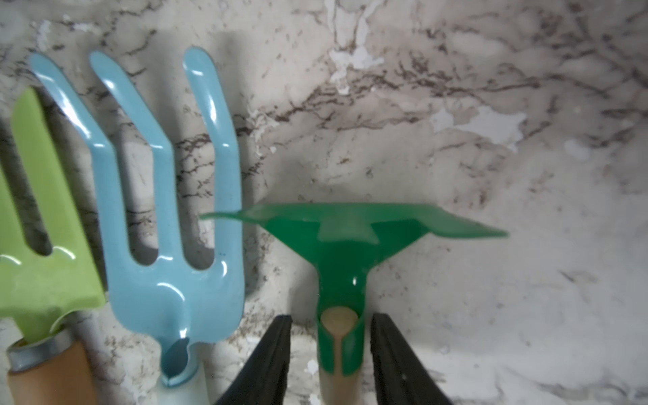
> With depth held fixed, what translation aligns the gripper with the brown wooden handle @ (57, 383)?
0.119 m left; 0.024 m down
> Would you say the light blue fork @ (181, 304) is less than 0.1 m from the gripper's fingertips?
Yes
